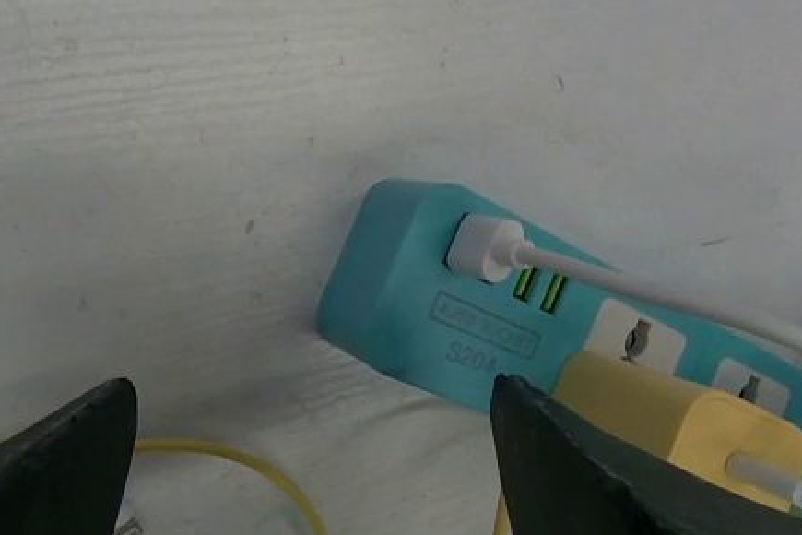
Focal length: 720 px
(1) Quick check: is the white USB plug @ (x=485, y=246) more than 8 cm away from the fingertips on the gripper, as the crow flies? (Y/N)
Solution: N.
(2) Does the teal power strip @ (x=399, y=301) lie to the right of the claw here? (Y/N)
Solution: Y.
